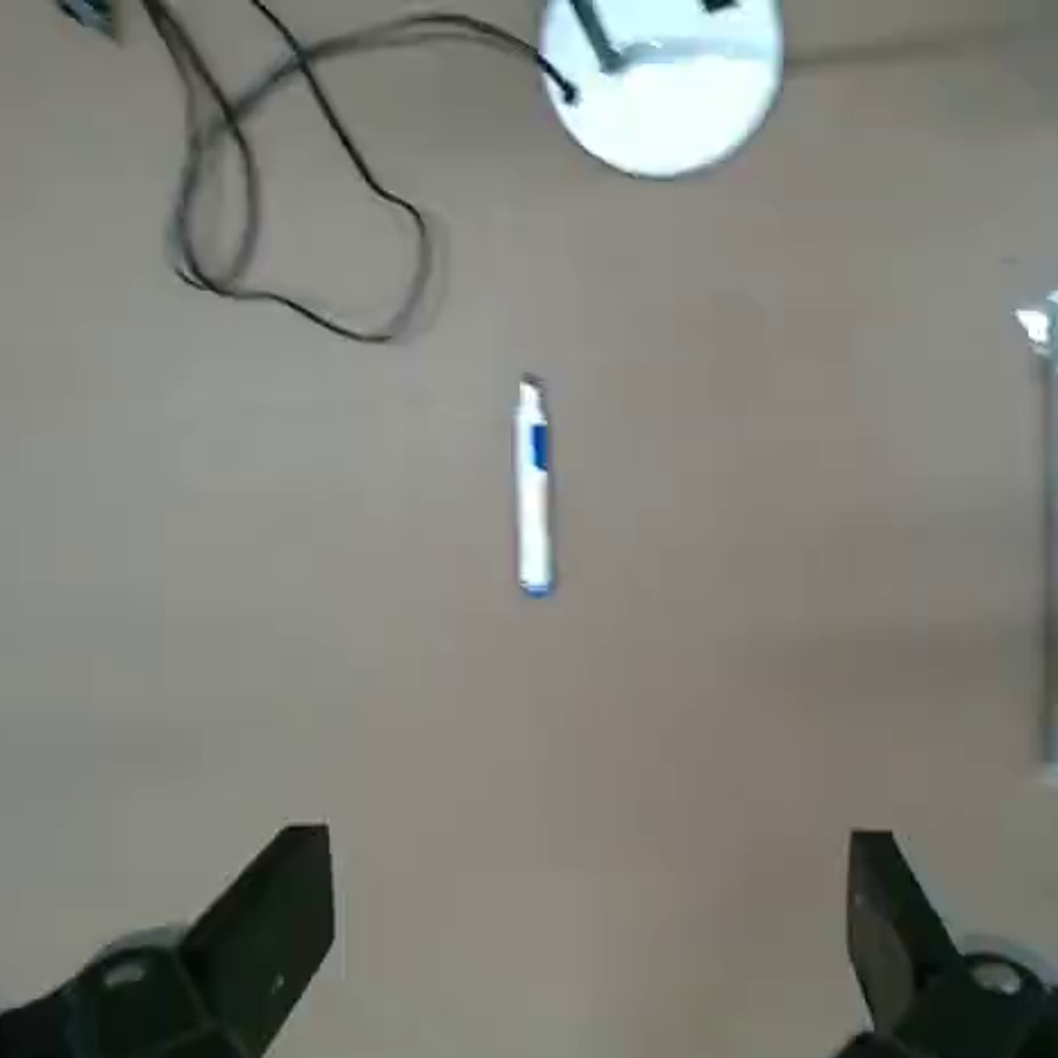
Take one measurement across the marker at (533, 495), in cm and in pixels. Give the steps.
Physical span: about 13.6 cm
Edges: (530, 377), (536, 595)
Span in pixels = sqrt((536 - 530)^2 + (595 - 377)^2) = 218 px
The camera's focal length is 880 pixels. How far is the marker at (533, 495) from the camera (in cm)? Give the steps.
Distance from the camera = focal length * physical span / span in pixels = 880 * 13.6 / 218 = 54.9 cm
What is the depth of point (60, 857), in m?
0.594
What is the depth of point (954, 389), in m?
0.537
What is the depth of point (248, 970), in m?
0.112
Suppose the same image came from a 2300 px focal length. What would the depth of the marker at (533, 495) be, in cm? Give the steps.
Distance from the camera = focal length * physical span / span in pixels = 2300 * 13.6 / 218 = 143.5 cm
